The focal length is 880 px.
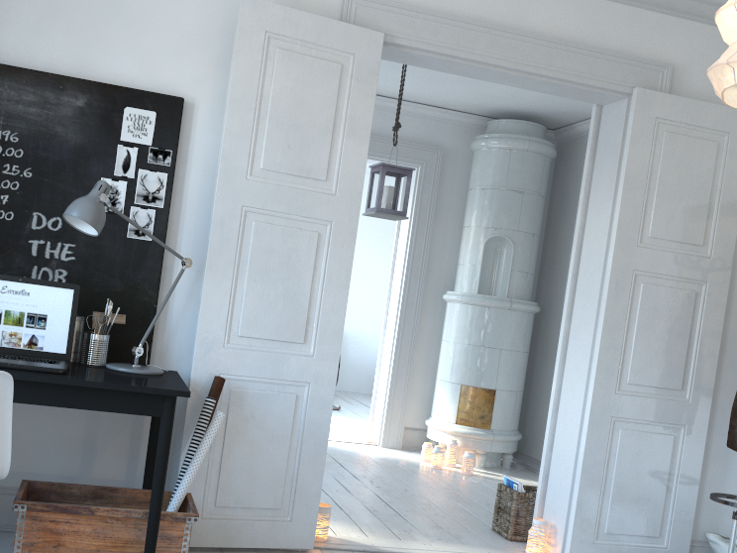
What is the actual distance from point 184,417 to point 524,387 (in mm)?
4472

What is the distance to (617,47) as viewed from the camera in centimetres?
438

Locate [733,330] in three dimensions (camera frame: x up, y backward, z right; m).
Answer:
(-0.28, -4.59, 1.86)

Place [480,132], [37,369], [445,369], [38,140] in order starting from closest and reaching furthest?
[37,369], [38,140], [445,369], [480,132]

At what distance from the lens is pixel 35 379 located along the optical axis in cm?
289

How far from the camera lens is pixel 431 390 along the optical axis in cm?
736

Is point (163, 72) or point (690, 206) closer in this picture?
point (163, 72)

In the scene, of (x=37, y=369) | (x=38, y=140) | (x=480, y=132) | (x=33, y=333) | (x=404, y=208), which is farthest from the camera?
(x=480, y=132)

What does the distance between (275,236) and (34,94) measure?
3.75 ft

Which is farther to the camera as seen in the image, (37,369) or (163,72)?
(163,72)

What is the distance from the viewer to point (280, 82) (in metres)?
3.76

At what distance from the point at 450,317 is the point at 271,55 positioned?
3.69 metres

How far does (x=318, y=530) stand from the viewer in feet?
13.3

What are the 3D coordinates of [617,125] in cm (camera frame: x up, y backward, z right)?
(74, -445, 122)

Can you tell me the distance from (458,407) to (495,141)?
2095 millimetres

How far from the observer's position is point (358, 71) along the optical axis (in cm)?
392

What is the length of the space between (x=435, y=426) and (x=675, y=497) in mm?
2729

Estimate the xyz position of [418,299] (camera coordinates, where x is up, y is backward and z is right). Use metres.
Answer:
(-0.19, -7.26, 0.41)

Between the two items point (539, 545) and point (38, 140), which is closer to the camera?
point (38, 140)

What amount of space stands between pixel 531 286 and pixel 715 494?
2.96 meters

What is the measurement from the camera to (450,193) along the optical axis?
7395mm

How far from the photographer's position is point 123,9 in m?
3.71

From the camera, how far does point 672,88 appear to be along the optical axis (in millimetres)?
4471
